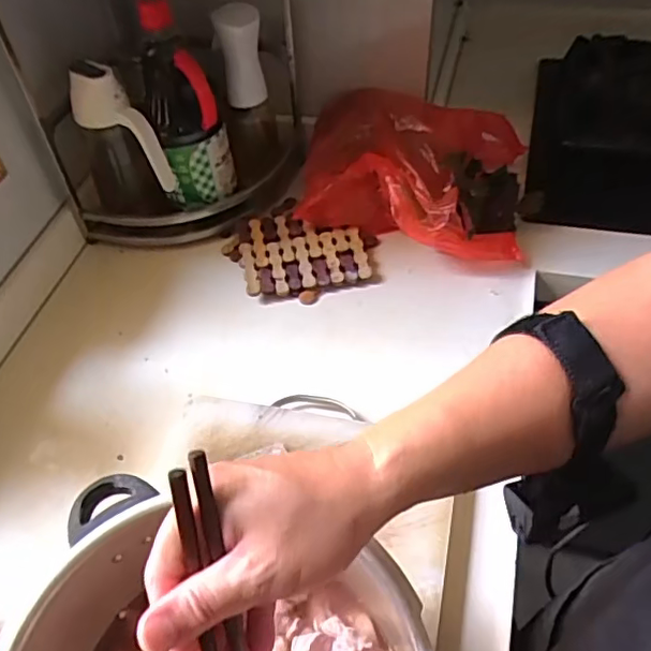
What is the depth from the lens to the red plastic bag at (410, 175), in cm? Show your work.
Edges: (307, 150), (516, 197)
Physical size across the view ≈ 26.5 cm
Apparent size = sqrt((516 - 307)^2 + (197 - 150)^2) = 214 px
Focal length ≈ 610 px
Depth = focal length * physical size / apparent size = 610 * 26.5 / 214 = 75.5 cm
